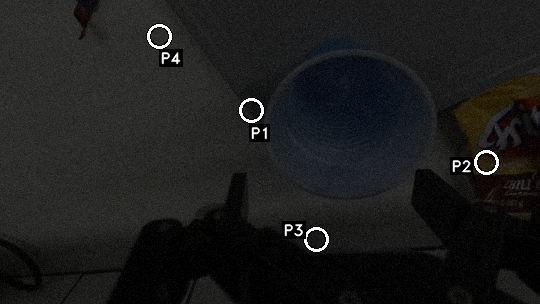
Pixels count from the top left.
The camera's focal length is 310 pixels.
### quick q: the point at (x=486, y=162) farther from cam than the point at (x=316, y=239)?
No.

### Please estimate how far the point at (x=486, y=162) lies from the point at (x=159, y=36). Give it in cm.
31.7 cm.

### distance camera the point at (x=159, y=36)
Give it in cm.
27.9 cm.

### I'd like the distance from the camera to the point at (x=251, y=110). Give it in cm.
28.4 cm.

